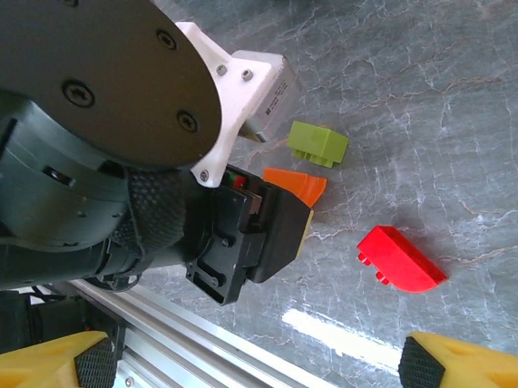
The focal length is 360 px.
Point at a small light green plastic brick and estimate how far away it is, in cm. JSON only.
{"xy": [320, 145], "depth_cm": 24.0}
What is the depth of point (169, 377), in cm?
38.0
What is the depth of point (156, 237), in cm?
10.6
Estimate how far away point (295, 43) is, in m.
0.29
